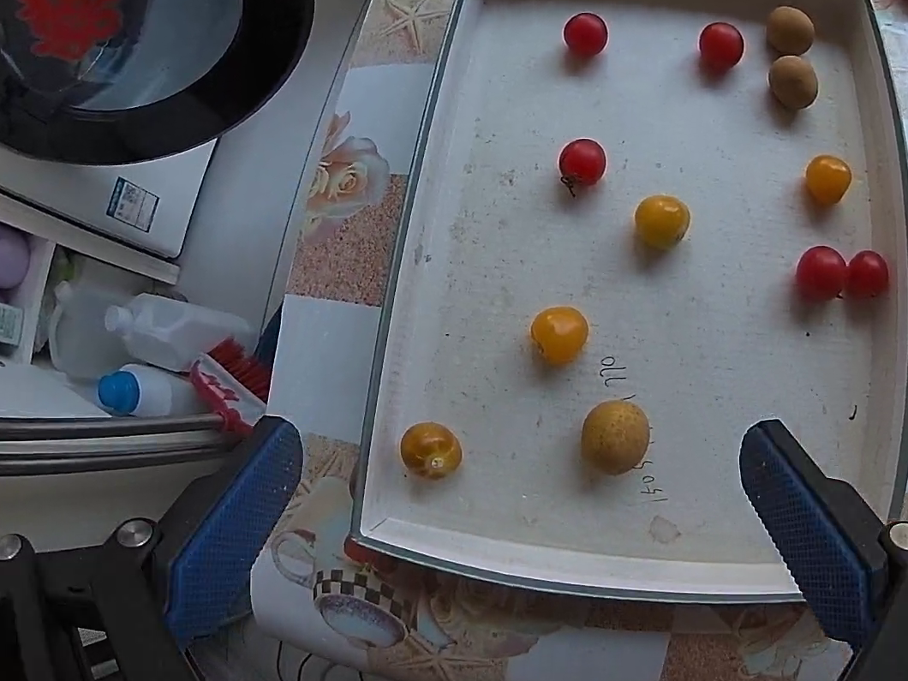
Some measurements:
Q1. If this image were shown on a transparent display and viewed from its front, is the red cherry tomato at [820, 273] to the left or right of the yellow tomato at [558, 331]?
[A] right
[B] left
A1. [A] right

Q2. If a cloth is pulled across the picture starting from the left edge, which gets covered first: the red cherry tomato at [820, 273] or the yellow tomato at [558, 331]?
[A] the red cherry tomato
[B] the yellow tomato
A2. [B] the yellow tomato

